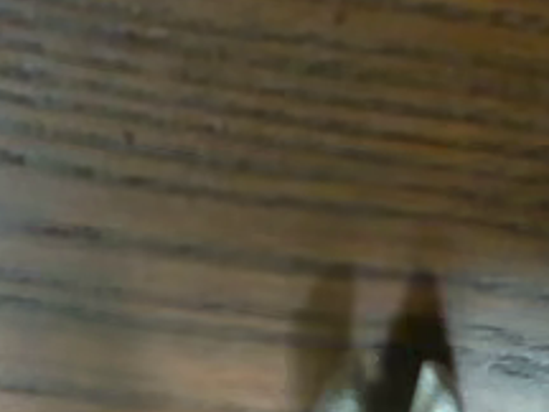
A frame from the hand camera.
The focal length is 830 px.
Q1. Say the depth of the spot at x=80, y=138. Reply in plain English.
A1. The range from the camera to the spot at x=80, y=138 is 3.1 inches.

Q2. i need the depth for the spot at x=425, y=258
Reply in plain English.
A2. The spot at x=425, y=258 has a depth from the camera of 3.0 inches.

Q3. At what distance from the camera does the spot at x=428, y=370 appear? Reply in plain English.
A3. The spot at x=428, y=370 appears at a camera distance of 3.2 inches.

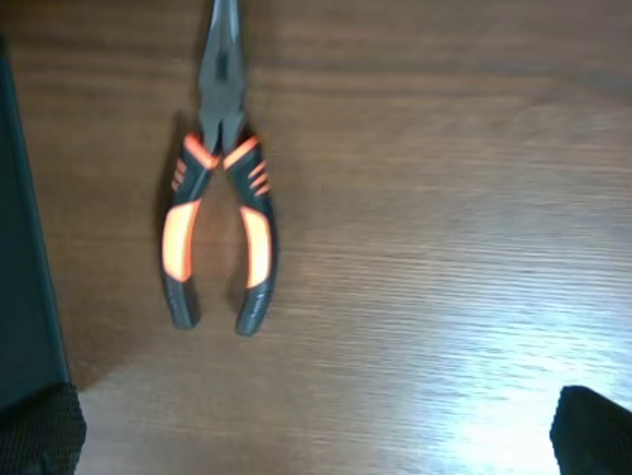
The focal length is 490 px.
Q4. Say the depth of the spot at x=93, y=417. Reply in plain English.
A4. The range from the camera to the spot at x=93, y=417 is 10.6 inches.

Q5. i need the depth for the spot at x=54, y=326
Reply in plain English.
A5. The spot at x=54, y=326 has a depth from the camera of 9.9 inches.

Q6. At what distance from the camera does the spot at x=291, y=244 appear? Reply in plain English.
A6. The spot at x=291, y=244 appears at a camera distance of 9.2 inches.

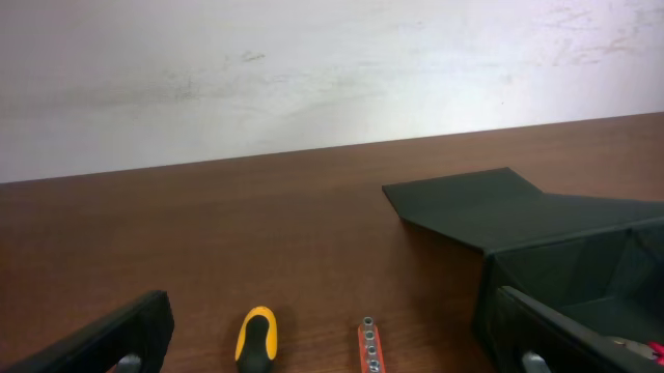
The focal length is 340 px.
Q7. Say the depth of the spot at x=472, y=125. Reply in plain English.
A7. The range from the camera to the spot at x=472, y=125 is 25.5 inches.

Q8. i need the depth for the spot at x=188, y=339
Reply in plain English.
A8. The spot at x=188, y=339 has a depth from the camera of 11.2 inches.

Q9. At what distance from the camera does the spot at x=133, y=52 appear? Reply in plain English.
A9. The spot at x=133, y=52 appears at a camera distance of 19.9 inches.

